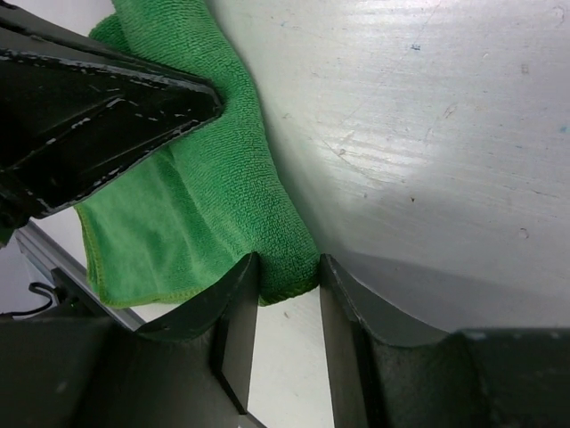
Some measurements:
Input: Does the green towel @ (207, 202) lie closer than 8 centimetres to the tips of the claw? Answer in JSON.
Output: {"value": true}
